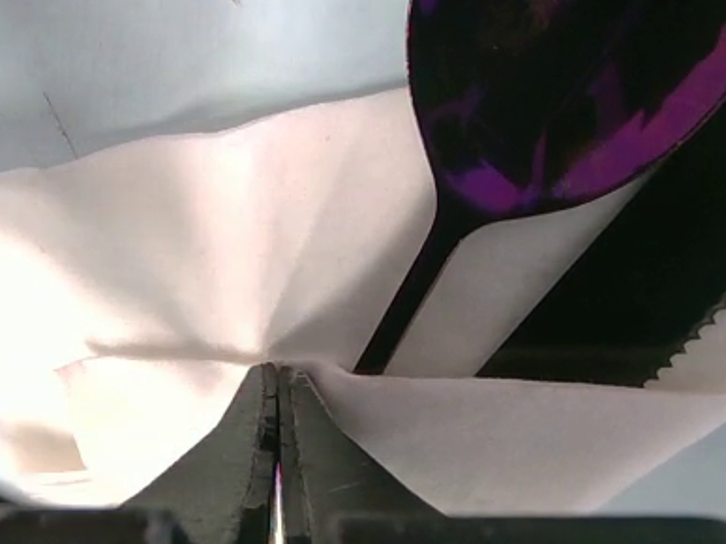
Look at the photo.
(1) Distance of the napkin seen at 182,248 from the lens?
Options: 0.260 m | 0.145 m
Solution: 0.145 m
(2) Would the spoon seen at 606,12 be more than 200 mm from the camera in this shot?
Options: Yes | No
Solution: No
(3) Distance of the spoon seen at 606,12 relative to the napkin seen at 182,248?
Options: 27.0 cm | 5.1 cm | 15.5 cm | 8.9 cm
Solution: 8.9 cm
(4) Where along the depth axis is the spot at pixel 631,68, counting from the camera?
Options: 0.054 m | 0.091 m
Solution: 0.091 m
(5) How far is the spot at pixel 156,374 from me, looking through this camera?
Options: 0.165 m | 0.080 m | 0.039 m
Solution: 0.165 m
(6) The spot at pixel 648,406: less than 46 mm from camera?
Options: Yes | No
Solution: No
